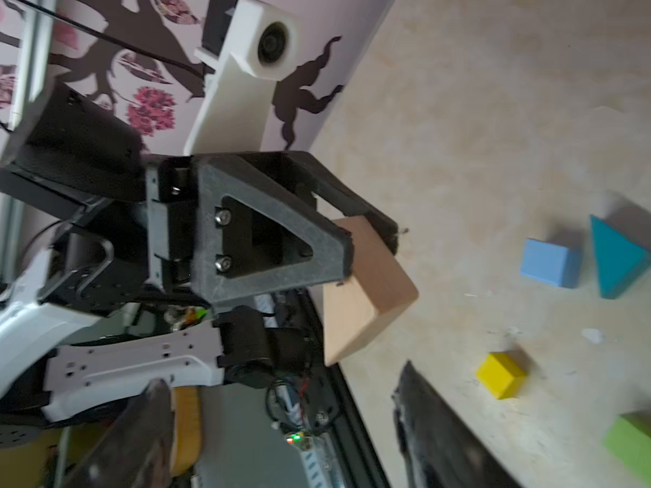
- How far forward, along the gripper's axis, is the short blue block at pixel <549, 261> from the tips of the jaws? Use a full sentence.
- In the gripper's forward direction, the gap from the tips to the short blue block at pixel <549, 261> measures 17.2 cm.
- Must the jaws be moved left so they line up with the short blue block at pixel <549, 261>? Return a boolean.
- False
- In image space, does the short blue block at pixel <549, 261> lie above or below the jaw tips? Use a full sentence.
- The short blue block at pixel <549, 261> appears above the jaw tips in the photo.
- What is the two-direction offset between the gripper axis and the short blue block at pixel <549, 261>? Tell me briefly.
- Move 20.8 cm to the right and 8.6 cm down.
